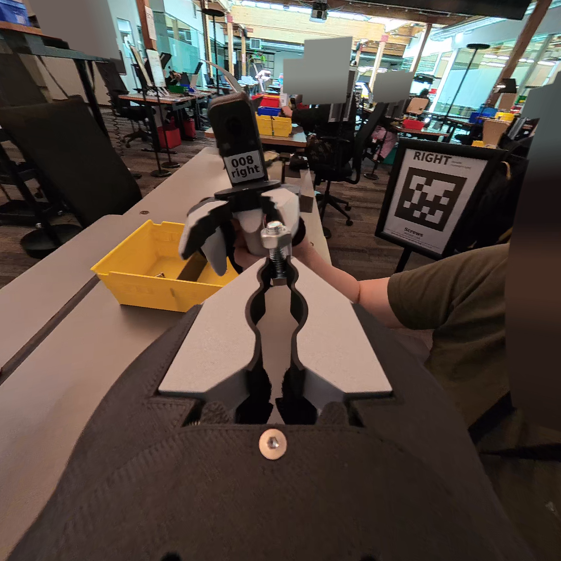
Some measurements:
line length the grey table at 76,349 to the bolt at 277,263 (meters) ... 0.48
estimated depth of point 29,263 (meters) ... 1.61
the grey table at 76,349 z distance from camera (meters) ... 0.42
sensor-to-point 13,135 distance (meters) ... 0.68
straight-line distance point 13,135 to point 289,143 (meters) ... 1.46
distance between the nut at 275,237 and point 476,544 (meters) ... 0.12
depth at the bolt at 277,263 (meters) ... 0.14
